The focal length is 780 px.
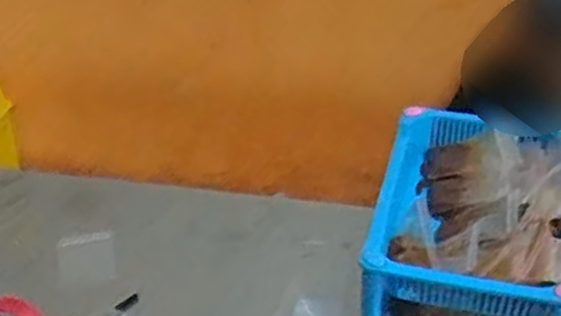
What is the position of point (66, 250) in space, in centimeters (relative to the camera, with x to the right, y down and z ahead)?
(-32.6, 14.1, 116.9)

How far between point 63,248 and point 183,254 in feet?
0.605

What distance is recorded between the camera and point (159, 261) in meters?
1.157

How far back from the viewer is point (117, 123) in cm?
260.4

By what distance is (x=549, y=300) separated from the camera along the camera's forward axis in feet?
2.281

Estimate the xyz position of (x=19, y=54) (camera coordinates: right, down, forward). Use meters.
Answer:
(-0.866, -0.342, 2.548)

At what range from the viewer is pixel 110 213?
3.904ft

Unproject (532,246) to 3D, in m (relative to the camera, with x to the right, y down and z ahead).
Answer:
(0.241, 0.085, 0.750)

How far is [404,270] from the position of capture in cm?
75.1

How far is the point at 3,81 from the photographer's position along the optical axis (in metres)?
2.656

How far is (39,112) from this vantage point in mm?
2702

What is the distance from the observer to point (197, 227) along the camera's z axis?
1.146 meters

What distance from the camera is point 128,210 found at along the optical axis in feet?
3.821
